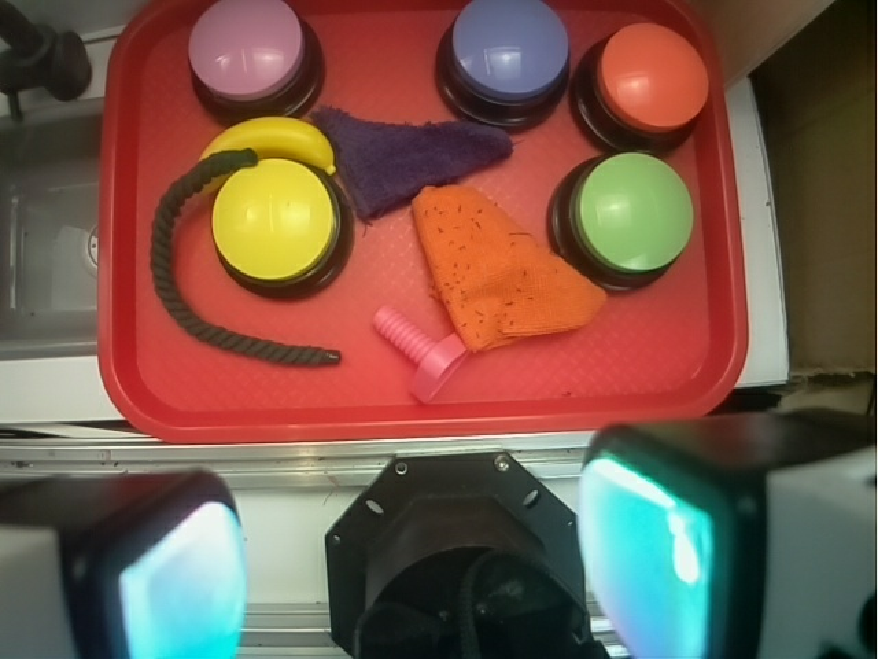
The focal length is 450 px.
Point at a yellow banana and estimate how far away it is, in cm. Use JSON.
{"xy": [268, 135], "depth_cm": 26.5}
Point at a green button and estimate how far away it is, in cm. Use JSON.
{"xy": [634, 214], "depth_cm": 26.1}
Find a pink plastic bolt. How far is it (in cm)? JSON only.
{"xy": [419, 350], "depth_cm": 26.6}
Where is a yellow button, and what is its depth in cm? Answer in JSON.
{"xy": [273, 225], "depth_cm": 25.1}
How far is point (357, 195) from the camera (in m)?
0.278
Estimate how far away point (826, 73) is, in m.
0.262
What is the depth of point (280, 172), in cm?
25.4
